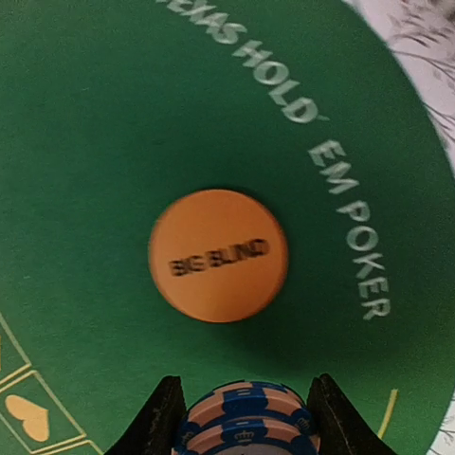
Does the orange disc fit in 2 cm of space side to side? Reply YES or NO.
NO
